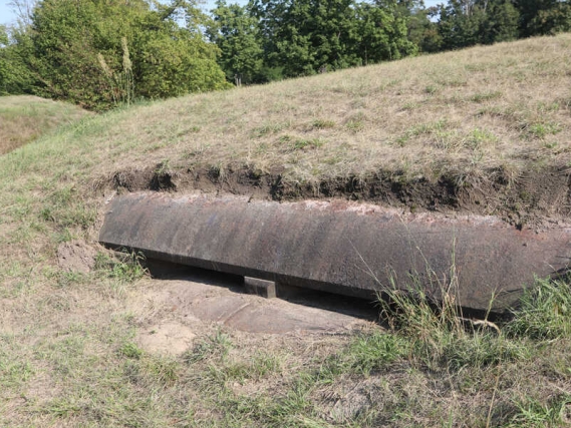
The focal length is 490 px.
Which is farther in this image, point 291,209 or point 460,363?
point 291,209

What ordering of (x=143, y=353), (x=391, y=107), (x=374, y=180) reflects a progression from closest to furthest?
1. (x=143, y=353)
2. (x=374, y=180)
3. (x=391, y=107)

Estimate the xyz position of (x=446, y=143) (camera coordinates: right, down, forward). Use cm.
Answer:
(138, -61, 418)

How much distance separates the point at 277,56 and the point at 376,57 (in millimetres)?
5601

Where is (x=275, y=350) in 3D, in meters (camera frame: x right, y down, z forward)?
(-0.07, 0.92, 3.29)

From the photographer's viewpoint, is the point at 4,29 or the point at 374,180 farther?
the point at 4,29

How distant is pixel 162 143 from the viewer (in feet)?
21.7

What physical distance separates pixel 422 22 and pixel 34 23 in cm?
3792

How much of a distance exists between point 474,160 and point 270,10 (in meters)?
28.0

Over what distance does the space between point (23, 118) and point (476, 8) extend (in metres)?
44.7

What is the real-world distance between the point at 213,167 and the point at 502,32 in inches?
1466

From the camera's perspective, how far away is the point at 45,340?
12.4ft

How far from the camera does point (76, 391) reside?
10.1ft

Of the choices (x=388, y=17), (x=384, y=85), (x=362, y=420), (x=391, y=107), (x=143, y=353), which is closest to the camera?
(x=362, y=420)

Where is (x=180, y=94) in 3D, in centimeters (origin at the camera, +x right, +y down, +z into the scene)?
(-349, -396, 1622)

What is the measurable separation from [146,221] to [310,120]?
2301 millimetres

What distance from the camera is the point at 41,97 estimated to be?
1642 cm

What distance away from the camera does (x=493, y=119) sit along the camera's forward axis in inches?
185

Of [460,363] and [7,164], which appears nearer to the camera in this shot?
[460,363]

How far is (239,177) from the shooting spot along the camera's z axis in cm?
496

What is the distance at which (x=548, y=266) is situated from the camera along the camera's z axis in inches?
112

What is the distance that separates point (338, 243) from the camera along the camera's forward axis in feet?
12.2

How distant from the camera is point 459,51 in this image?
11.3 m
